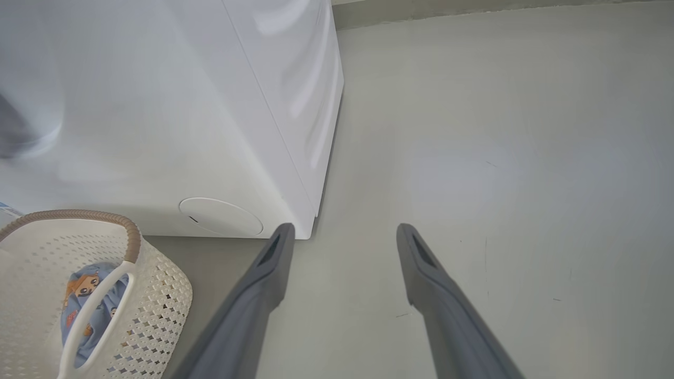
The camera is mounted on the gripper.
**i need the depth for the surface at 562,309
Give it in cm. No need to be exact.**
27 cm

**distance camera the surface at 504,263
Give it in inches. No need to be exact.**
12 in

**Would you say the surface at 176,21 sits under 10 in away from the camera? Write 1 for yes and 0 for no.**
1

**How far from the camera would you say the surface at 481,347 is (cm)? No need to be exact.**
6 cm

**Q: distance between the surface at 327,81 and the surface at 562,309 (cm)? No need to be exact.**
44 cm

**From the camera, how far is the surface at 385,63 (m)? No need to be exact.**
0.62 m

